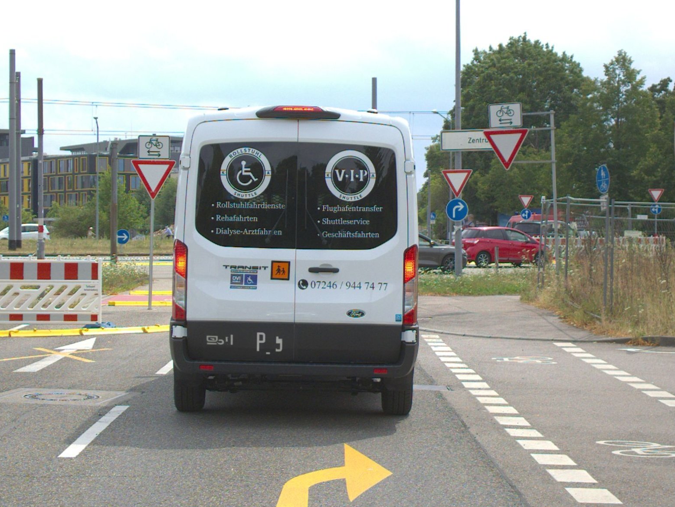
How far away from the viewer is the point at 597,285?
24.6m

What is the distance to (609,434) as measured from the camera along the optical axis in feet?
39.3

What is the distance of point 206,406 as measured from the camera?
12.0 m

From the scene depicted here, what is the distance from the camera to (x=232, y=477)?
938 centimetres

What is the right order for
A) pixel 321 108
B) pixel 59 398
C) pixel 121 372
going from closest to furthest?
pixel 321 108, pixel 59 398, pixel 121 372

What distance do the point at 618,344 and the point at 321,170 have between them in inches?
423

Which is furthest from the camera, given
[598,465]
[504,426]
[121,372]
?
[121,372]

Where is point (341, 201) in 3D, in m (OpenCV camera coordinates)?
(0.03, -0.39, 11.24)

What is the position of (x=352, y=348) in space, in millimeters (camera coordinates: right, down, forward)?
(113, 705, 11137)

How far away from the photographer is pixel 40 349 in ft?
62.3

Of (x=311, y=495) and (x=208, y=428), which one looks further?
(x=208, y=428)

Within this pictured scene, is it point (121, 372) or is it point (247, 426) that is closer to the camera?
point (247, 426)

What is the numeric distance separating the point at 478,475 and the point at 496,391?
18.1 ft

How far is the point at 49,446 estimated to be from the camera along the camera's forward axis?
1058cm

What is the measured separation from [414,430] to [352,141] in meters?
2.34

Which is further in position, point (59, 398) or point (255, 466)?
point (59, 398)

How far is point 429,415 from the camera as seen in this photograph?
12.7 metres

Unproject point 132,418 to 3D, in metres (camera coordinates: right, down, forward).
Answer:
(-1.69, 1.35, 12.24)

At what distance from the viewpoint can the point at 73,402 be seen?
44.2ft

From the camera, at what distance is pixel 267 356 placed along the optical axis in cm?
1117

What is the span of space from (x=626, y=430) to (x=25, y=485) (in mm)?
5300

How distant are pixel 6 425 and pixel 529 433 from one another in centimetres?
414

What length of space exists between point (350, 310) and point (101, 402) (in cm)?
320
